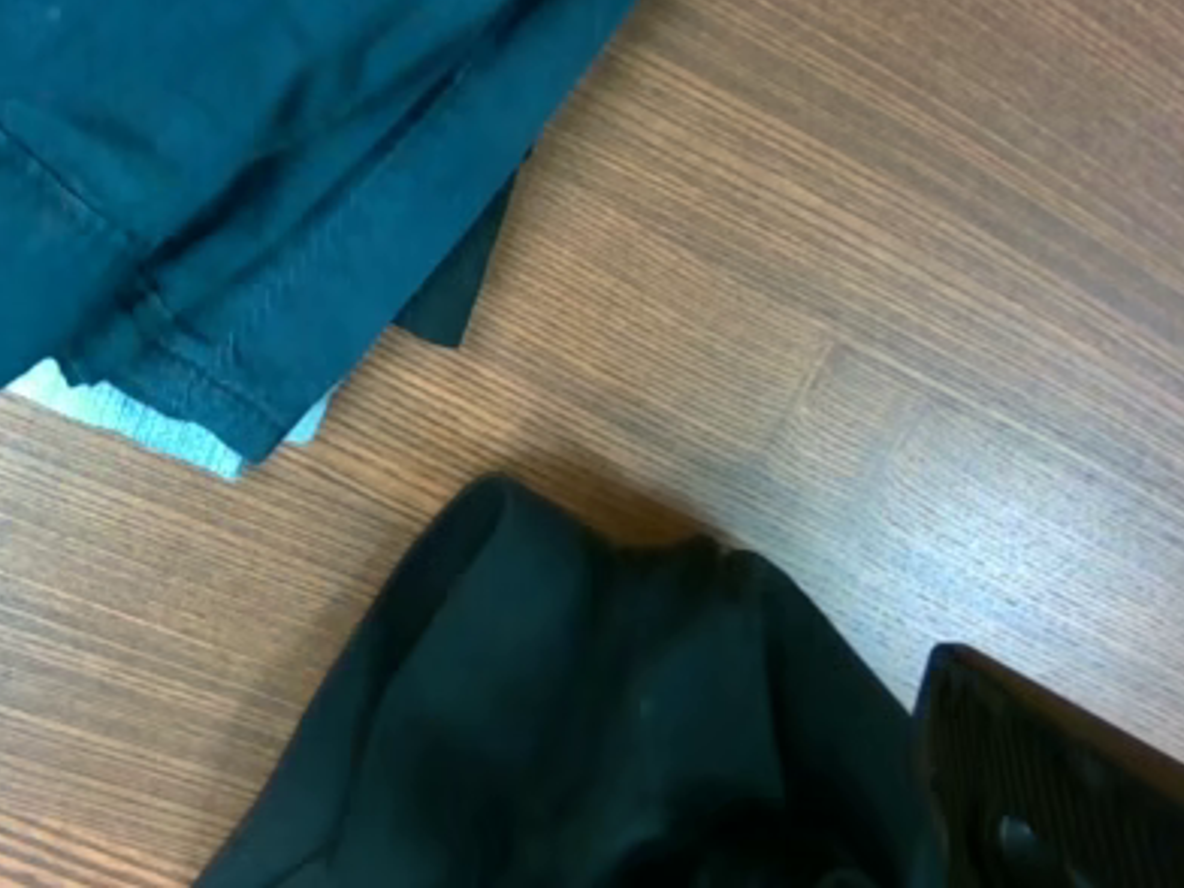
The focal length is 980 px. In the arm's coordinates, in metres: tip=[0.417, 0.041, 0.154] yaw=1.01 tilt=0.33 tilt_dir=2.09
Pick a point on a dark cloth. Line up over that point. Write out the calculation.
Dark cloth: at (107, 67)
Where the gripper would land: (342, 373)
Offset right in the picture ≈ -0.043 m
Offset up in the picture ≈ 0.067 m
Picture right, in the arm's axes = (cos(yaw), sin(yaw)) = (cos(1.01), sin(1.01)) = (0.532, 0.847)
Picture up, in the arm's axes = (-sin(yaw), cos(yaw)) = (-0.847, 0.532)
Move = offset right * picture right + offset up * picture up = -0.043 * (0.532, 0.847) + 0.067 * (-0.847, 0.532) = (-0.080, -0.001) m
Goal = tip + move = (0.417, 0.041) + (-0.080, -0.001) = (0.337, 0.040) m
Distance to move = sqrt((-0.080)^2 + (-0.001)^2) = 0.080 m
Lined up before moving (within 0.02 m)? 0.080 >= 0.02, so no
